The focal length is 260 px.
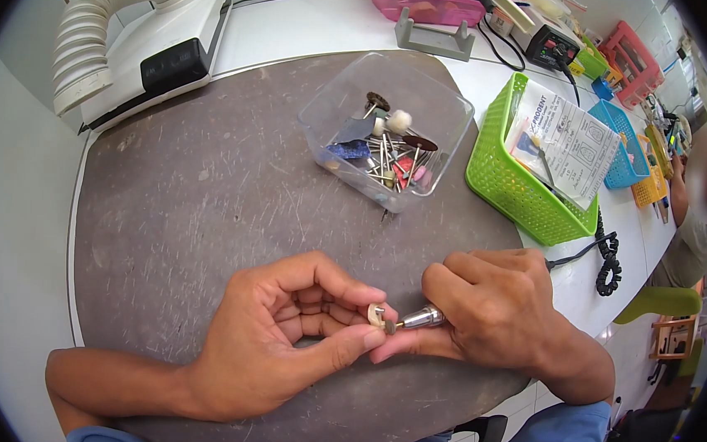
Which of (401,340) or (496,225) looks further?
(496,225)

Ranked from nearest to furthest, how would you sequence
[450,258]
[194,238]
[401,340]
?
[401,340], [450,258], [194,238]

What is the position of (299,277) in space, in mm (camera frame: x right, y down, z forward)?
(-28, 29, 127)

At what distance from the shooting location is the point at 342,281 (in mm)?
129

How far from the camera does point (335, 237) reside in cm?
19.3

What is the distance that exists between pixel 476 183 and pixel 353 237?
0.115 meters

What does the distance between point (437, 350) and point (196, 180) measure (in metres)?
0.231

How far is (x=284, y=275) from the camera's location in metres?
0.126

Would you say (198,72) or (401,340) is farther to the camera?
(198,72)

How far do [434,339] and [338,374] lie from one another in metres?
0.078

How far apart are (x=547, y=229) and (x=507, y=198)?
53mm

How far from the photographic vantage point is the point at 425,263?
0.193 m

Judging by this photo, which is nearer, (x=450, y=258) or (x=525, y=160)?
(x=450, y=258)

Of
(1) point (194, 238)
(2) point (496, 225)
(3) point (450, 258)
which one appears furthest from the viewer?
(2) point (496, 225)

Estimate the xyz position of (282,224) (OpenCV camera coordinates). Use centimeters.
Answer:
(-5.5, 0.2, 19.2)

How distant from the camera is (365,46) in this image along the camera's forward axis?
0.265m

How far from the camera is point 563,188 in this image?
175 millimetres

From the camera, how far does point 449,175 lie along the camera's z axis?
0.214 meters

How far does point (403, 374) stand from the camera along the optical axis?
0.170 metres

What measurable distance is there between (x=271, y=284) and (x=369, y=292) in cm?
5.1

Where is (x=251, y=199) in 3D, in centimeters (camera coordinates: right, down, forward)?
(-8.2, -1.7, 19.5)

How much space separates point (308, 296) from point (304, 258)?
3.0 centimetres

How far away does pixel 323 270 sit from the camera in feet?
0.422
